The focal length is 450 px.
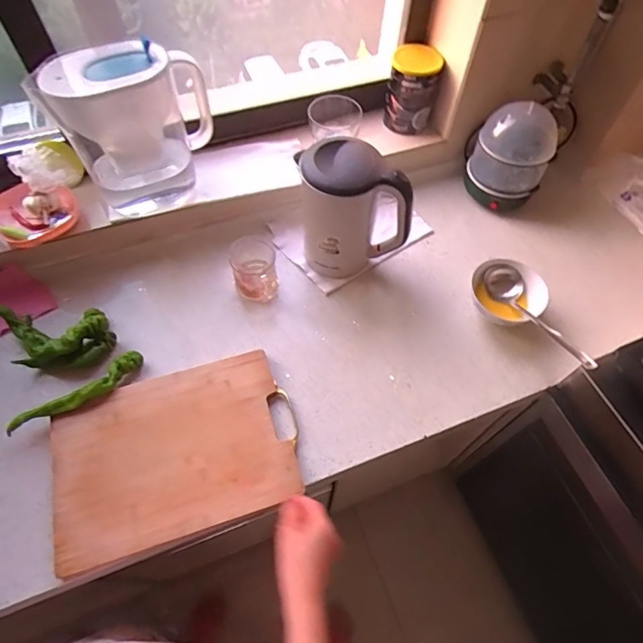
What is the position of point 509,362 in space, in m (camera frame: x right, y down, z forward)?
(0.333, 0.072, 0.797)

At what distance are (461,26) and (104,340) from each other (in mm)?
874

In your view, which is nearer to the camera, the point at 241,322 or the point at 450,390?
the point at 450,390

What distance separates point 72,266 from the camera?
2.759ft

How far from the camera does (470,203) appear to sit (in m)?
1.000

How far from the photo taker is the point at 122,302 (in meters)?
0.861

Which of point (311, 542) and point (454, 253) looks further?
point (454, 253)

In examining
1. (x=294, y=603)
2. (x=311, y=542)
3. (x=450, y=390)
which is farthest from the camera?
(x=450, y=390)

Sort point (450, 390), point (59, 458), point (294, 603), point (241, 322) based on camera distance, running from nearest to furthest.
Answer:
point (294, 603) < point (59, 458) < point (450, 390) < point (241, 322)

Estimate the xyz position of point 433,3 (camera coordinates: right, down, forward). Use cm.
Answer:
(22.1, -62.5, 88.3)

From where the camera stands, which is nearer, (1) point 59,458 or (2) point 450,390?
(1) point 59,458

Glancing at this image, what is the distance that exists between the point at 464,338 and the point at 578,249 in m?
0.374

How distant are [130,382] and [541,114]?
90.0 centimetres

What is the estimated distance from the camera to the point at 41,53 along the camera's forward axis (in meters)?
0.662

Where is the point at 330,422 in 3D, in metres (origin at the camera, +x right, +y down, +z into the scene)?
(0.015, 0.168, 0.746)

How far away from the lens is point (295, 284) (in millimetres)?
872

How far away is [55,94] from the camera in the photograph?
0.634m

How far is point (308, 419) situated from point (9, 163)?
67.7 cm

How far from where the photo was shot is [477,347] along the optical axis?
2.681 ft

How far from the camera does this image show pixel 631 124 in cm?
94.0

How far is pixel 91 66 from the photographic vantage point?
708 millimetres

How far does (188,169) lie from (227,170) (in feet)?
0.244

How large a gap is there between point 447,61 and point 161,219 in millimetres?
643
